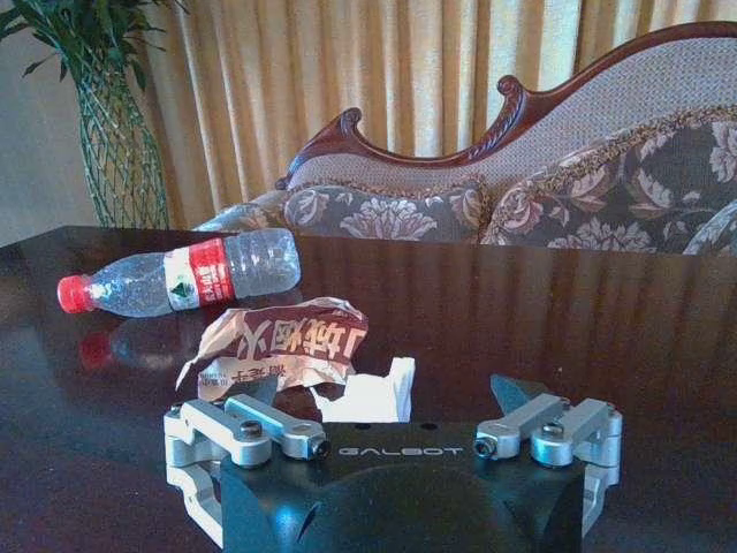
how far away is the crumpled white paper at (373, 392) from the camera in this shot Looking through the camera, the crumpled white paper at (373, 392) is about 24.1 centimetres away.
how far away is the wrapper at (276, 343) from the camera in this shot Looking through the camera, the wrapper at (276, 343) is about 28.7 centimetres away.
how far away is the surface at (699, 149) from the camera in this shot Looking through the camera, the surface at (699, 149) is about 115.5 centimetres away.
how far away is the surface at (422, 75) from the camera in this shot Looking through the camera, the surface at (422, 75) is about 204.1 centimetres away.
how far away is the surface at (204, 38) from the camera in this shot Looking through the camera, the surface at (204, 38) is about 227.8 centimetres away.
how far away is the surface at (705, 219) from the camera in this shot Looking through the camera, the surface at (705, 219) is about 117.0 centimetres away.
